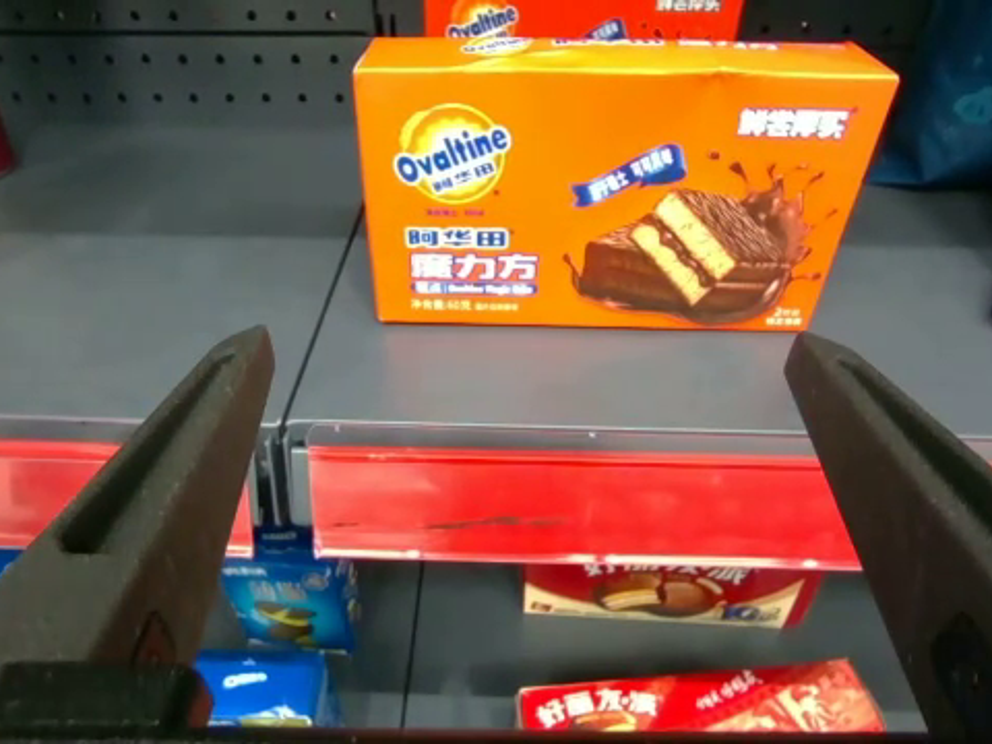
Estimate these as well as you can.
Planning a pinch grasp: is the orange box narrower than the 0.3 m finger gap?
=> yep
What length does the orange box have (m)?
=> 0.176
